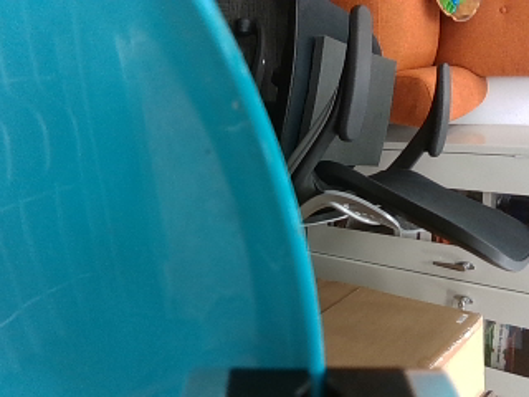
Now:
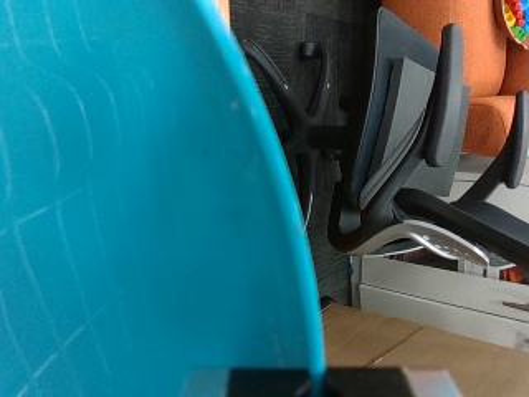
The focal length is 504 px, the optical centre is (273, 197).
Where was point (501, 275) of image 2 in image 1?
[433, 237]
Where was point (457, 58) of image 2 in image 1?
[364, 38]
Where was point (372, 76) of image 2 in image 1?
[294, 55]
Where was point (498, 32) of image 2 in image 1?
[429, 5]
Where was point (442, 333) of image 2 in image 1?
[374, 292]
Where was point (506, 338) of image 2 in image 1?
[437, 295]
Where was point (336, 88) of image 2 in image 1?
[275, 63]
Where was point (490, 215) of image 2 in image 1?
[411, 183]
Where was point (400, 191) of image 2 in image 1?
[319, 163]
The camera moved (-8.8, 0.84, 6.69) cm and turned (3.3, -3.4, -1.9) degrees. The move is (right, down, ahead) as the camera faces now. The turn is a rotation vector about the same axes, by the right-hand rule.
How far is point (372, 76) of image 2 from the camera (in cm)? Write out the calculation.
Same point in image 1: (294, 55)
Lens distortion: small
Corrected for the turn = (294, 55) rotated by (-3.3, 3.4, 1.9) degrees = (328, 87)
Disparity in x = 328 − 372 = -44 px
Pixels from centre = 328 − 273 = 55 px
Depth = (focal length × move right − pixels from centre × move ahead) ÷ disparity = (504 × (-8.8) − 55 × 6.69) ÷ (-44) = (-4435.2 − 367.95) ÷ (-44) = -4803.15 ÷ (-44) = 109.2 cm
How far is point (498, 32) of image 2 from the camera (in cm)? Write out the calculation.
Same point in image 1: (429, 5)
Lens distortion: small
Corrected for the turn = (429, 5) rotated by (-3.3, 3.4, 1.9) degrees = (465, 40)
Disparity in x = 465 − 498 = -33 px
Pixels from centre = 465 − 273 = 192 px
Depth = (focal length × move right − pixels from centre × move ahead) ÷ disparity = (504 × (-8.8) − 192 × 6.69) ÷ (-33) = (-4435.2 − 1284.48) ÷ (-33) = -5719.68 ÷ (-33) = 173.3 cm
